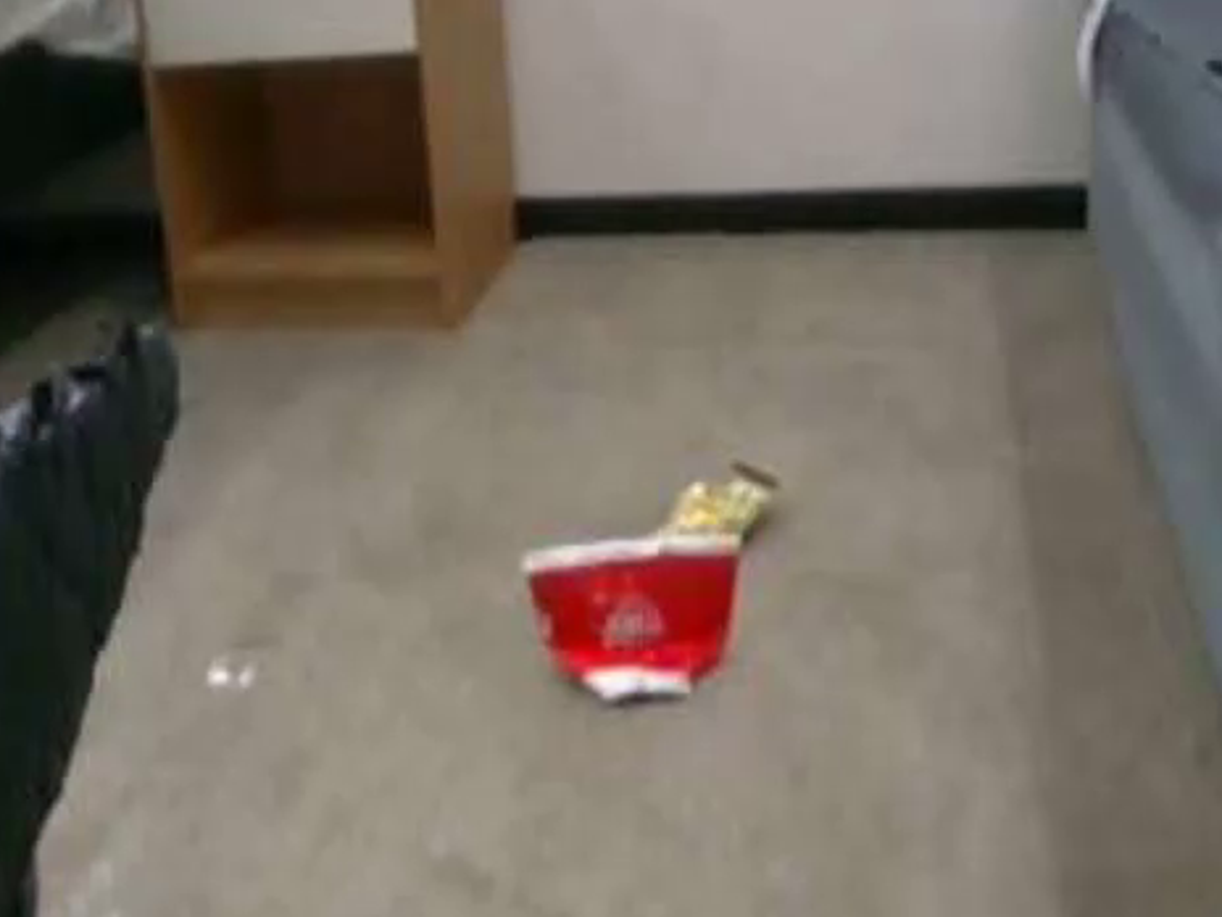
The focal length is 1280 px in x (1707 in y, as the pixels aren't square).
Prompt: Estimate the physical length of the red-and-white wrapper from the picture. Give it in inches. A rough figure will do.
Response: 6 inches

